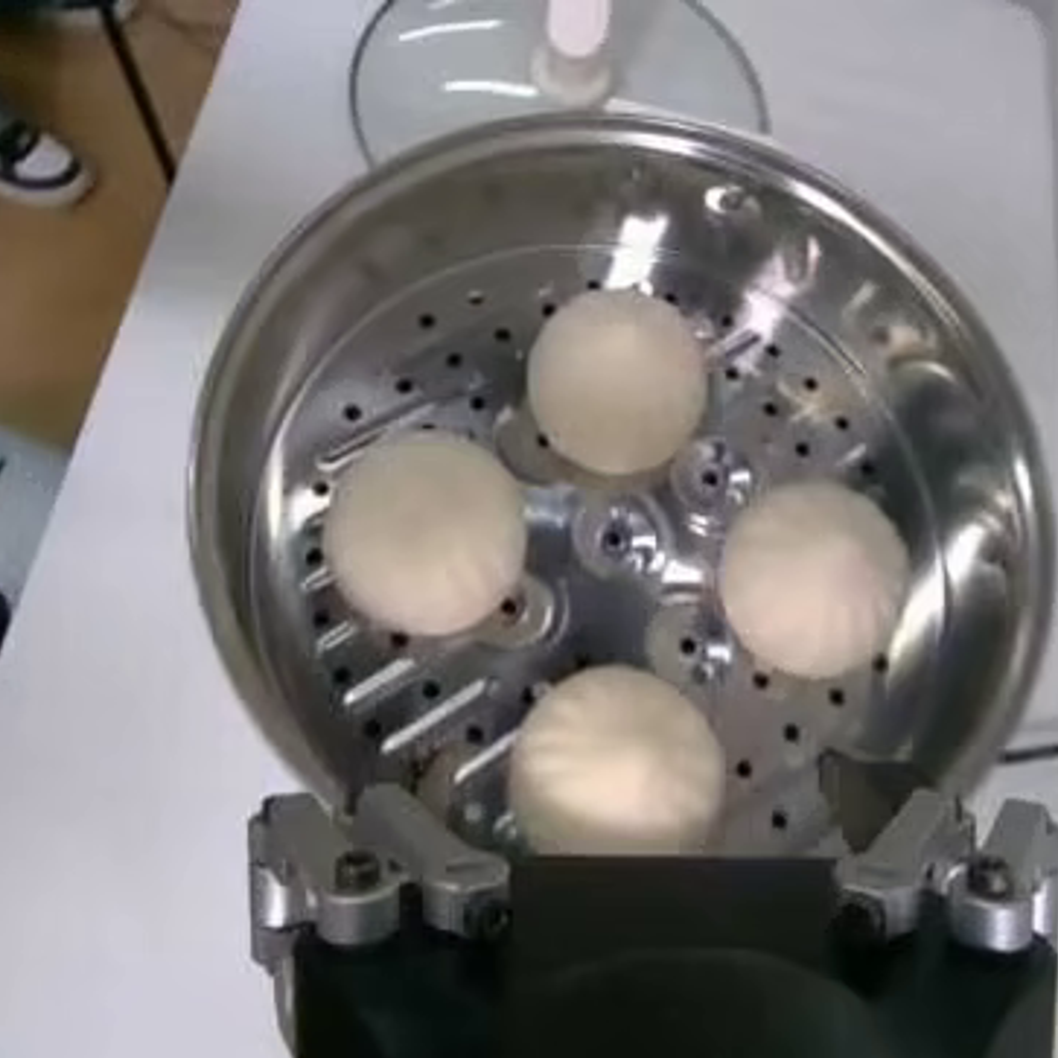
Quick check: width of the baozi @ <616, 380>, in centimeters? 7.4 centimeters
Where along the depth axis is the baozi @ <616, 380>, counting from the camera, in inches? 14.7 inches
